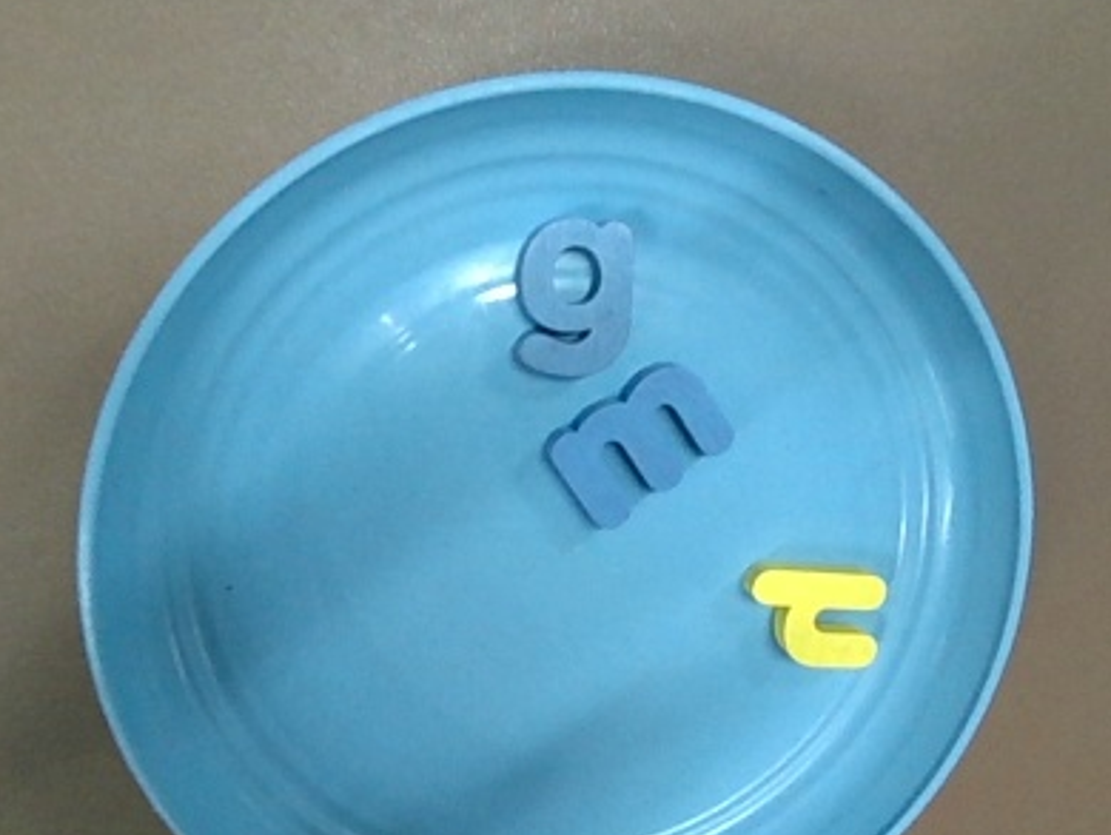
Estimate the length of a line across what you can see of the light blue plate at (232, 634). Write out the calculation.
True size ≈ 19.4 cm
Edge pixels: (78, 535), (1029, 535)
Size in pixels = 1029 − 78 = 951 px
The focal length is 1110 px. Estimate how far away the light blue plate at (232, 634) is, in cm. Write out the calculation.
Depth = focal length × true size / size in pixels = 1110 × 19.4 / 951 = 22.6 cm
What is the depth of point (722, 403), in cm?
24.3
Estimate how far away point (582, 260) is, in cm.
22.9
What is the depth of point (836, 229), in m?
0.230
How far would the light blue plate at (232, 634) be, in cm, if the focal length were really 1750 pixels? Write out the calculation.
Depth = focal length × true size / size in pixels = 1750 × 19.4 / 951 = 35.7 cm
